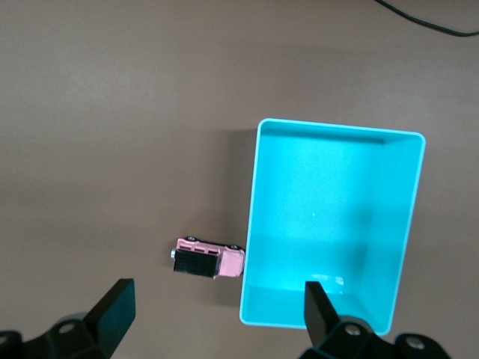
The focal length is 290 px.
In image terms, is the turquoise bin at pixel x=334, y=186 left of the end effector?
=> No.
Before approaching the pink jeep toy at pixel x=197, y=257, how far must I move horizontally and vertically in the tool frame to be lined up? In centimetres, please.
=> Left: 5.5 cm, down: 9.4 cm.
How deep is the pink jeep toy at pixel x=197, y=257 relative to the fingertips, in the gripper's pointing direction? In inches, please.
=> 11.1 in.
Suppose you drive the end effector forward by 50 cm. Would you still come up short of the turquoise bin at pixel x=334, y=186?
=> No.
